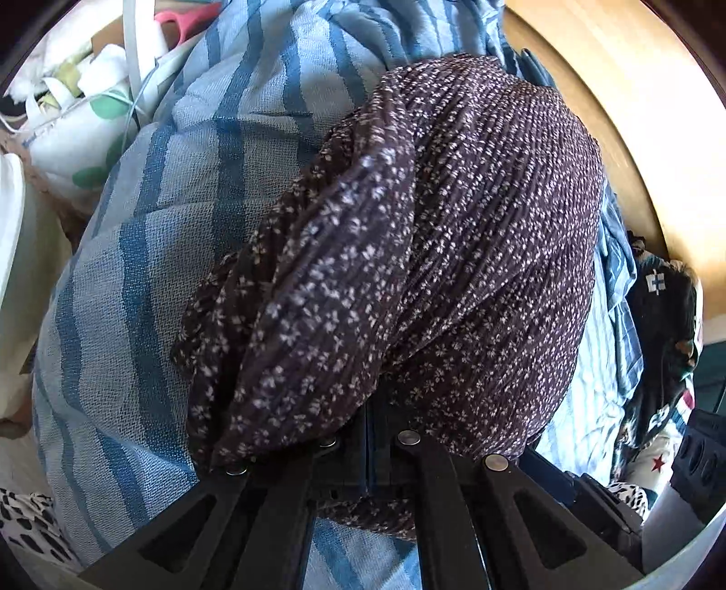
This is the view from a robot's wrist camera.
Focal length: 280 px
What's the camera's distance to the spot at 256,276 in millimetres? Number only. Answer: 74
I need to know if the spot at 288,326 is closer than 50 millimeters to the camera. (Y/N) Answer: N
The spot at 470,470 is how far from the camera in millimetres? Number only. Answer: 64
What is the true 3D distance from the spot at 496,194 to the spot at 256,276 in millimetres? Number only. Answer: 98
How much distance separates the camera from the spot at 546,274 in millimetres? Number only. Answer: 112
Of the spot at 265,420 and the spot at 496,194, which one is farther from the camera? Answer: spot at 496,194
